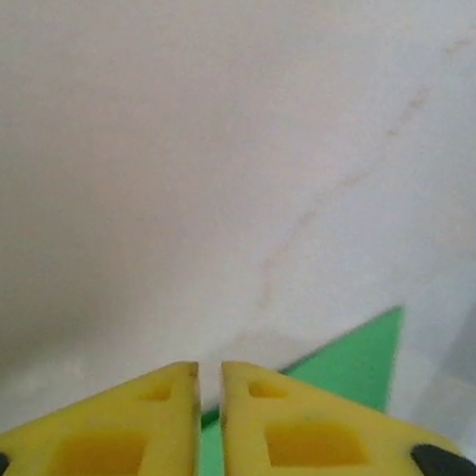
Question: What's the lateral misalignment of the green paper at [352, 368] relative to the jaws? I need it in cm. Format: JSON Use signs: + is right.
Answer: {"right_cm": 4.1}

Question: How far does the hand have to reach forward to get level with the green paper at [352, 368]? I need it in cm. Format: JSON
Answer: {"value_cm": 5.2}

